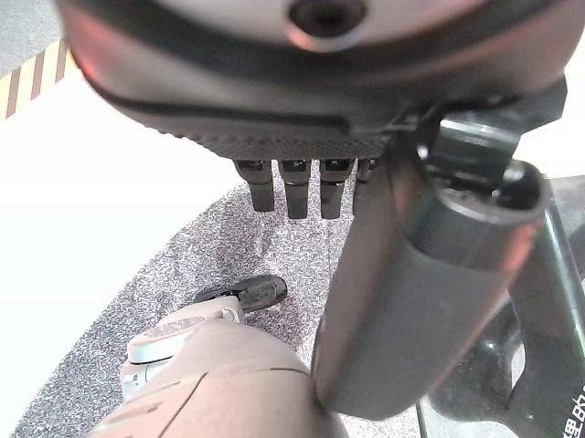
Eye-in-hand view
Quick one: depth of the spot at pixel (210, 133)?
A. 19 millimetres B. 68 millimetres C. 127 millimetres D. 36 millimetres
B
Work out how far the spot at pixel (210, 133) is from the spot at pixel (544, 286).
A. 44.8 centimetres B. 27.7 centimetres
A
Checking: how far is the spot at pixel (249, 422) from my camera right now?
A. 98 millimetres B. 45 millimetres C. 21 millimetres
A
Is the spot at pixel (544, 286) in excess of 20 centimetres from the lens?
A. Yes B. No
A
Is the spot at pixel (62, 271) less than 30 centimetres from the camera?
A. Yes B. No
B
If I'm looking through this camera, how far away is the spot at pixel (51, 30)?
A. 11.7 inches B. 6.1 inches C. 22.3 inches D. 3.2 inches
C
